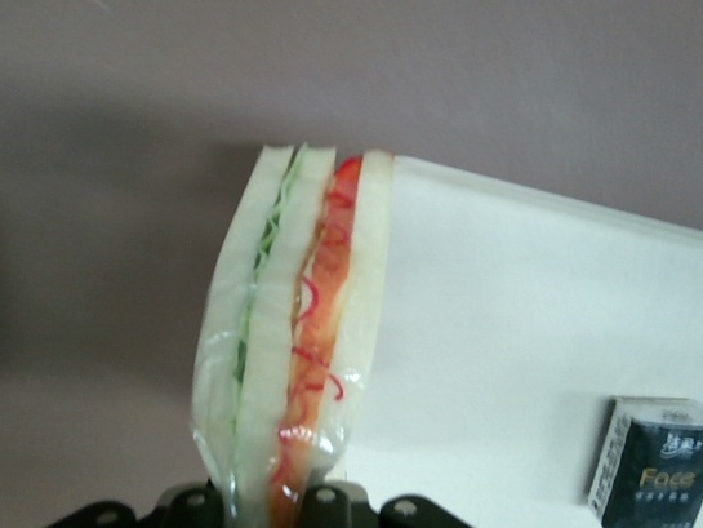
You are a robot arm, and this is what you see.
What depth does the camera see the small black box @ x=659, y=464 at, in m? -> The depth is 0.287 m.
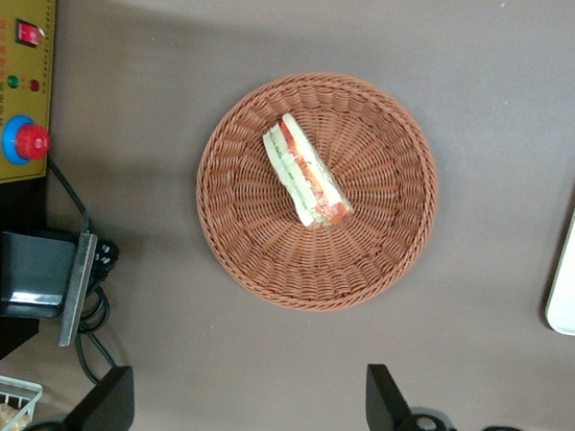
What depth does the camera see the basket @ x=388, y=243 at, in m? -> The depth is 0.531 m.
